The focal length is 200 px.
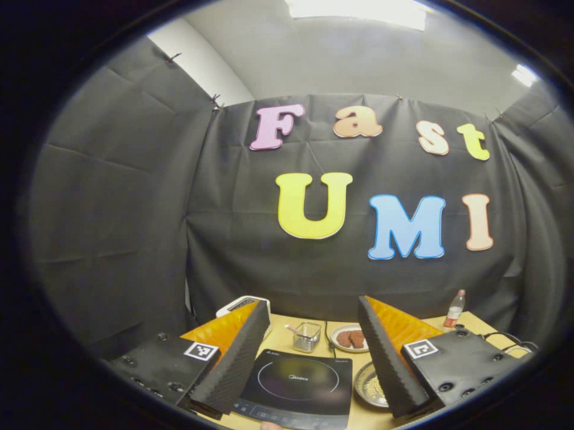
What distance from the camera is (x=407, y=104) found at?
0.79 meters

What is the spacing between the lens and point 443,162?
2.246ft

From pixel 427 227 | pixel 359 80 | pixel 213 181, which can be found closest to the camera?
pixel 427 227

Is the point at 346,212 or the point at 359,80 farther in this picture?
the point at 359,80

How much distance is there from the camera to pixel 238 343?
84 millimetres

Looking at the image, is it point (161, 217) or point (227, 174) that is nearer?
point (161, 217)

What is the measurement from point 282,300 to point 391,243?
58.4 centimetres

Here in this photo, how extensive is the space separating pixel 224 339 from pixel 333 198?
78.7 centimetres

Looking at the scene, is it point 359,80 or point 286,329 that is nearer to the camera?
point 286,329

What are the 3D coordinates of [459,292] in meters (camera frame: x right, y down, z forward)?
(0.675, 0.357, 0.461)

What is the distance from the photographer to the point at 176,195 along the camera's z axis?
35.49 inches

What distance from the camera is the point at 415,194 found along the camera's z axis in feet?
2.34

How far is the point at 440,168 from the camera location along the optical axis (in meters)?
0.69

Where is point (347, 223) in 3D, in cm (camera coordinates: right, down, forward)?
(25.7, 3.9, 78.8)

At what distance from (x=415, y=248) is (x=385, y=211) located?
0.23 meters

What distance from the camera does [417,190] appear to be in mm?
713

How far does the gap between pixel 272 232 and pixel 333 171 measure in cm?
42.9

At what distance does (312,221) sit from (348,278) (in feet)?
1.08

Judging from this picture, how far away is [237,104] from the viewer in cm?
109.6

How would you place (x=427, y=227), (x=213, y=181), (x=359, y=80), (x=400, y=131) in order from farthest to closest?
1. (x=359, y=80)
2. (x=213, y=181)
3. (x=400, y=131)
4. (x=427, y=227)

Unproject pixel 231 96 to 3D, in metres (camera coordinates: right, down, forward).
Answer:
(-0.742, -1.646, 1.851)

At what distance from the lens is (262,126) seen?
100.1cm

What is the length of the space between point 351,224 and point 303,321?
56.1 centimetres
